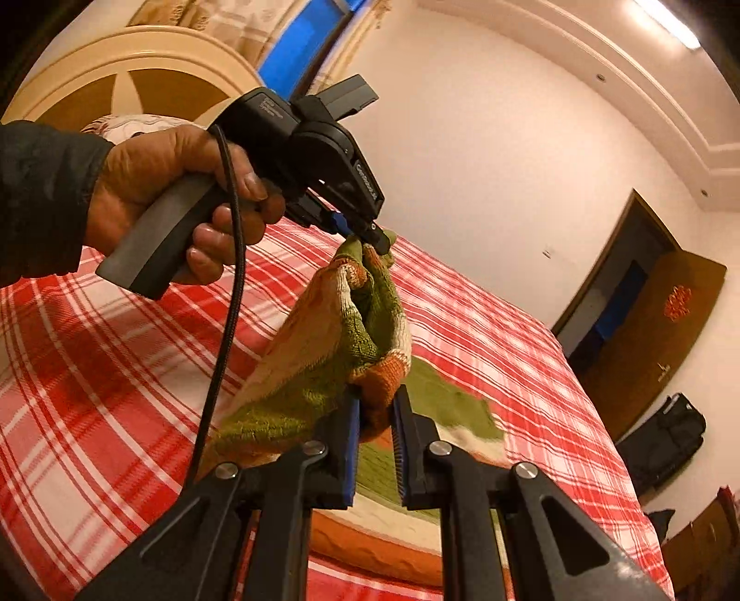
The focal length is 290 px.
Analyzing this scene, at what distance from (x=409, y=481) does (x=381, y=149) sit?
2.17m

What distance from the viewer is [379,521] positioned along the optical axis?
137mm

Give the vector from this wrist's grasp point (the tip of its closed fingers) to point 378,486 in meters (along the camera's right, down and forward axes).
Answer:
(0.003, 0.071, 0.030)

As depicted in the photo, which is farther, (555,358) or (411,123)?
(411,123)

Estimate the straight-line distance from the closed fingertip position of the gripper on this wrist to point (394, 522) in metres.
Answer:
0.09

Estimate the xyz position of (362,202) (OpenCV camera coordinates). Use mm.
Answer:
(-7, -72, 168)

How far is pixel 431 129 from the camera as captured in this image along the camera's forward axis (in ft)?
5.52

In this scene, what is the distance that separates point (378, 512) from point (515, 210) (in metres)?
2.18

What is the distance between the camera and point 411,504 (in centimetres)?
6.5

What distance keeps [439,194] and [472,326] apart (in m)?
1.63

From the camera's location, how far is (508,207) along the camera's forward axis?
1.82 metres

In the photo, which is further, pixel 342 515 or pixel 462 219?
pixel 462 219

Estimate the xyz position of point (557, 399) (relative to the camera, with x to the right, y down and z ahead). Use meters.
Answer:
(0.357, 0.156, 0.452)

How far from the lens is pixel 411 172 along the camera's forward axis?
183.7 cm

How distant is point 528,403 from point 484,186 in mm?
1877

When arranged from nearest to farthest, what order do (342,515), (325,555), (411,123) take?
(325,555), (342,515), (411,123)

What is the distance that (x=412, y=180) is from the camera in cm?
186.5

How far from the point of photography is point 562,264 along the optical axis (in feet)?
6.16

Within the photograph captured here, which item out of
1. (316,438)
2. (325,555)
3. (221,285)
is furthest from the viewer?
(221,285)

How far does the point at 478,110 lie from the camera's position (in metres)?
1.56

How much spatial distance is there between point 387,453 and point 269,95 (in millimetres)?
240

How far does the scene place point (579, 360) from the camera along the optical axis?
127.28 inches

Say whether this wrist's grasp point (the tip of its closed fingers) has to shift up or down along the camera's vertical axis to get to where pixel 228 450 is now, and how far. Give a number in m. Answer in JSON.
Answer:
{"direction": "down", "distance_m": 0.032}

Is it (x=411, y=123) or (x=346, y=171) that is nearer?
(x=346, y=171)

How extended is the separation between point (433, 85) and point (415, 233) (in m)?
1.19

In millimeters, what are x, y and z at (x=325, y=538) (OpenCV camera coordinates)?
(-25, 116, 115)

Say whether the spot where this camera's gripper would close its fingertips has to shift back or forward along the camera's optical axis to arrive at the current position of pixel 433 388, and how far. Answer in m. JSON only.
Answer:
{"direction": "forward", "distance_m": 0.152}
